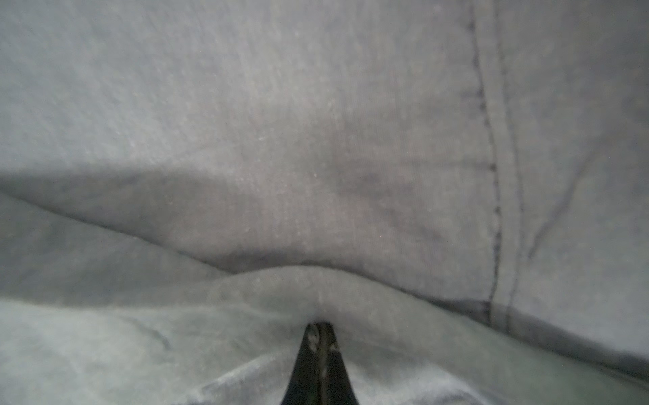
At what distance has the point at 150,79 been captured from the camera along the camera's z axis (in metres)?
0.085

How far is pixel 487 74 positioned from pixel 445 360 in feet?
0.329

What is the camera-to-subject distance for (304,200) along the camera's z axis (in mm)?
90

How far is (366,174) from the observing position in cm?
8.8

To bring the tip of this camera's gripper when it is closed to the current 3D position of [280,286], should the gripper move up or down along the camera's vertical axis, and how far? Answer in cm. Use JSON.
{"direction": "up", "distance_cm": 2.1}

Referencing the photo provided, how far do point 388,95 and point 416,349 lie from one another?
0.297 feet

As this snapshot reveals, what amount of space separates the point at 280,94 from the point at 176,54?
4.0 cm

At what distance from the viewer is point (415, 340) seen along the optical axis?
8.7cm

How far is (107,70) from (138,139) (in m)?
0.026

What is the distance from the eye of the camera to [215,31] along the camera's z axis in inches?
3.22

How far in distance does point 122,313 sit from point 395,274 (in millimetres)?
109

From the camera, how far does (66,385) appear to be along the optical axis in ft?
0.322

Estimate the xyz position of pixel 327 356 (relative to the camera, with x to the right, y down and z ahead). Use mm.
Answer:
(4, 46, 73)

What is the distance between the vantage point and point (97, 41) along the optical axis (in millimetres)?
84

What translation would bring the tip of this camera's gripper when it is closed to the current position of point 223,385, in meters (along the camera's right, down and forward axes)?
(-0.039, 0.024, 0.005)

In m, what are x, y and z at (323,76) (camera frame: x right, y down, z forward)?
(0.003, -0.044, 0.083)

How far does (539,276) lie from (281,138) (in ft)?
0.370

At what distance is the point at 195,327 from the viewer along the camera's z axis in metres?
0.094

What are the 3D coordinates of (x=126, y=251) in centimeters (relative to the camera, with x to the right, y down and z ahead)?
(-7.6, 1.8, 9.1)

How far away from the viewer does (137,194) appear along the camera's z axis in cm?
9.2

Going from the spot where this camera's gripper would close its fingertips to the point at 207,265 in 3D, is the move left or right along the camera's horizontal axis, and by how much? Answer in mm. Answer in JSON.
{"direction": "left", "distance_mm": 44}

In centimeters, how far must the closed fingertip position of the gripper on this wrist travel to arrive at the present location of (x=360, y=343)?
1.9
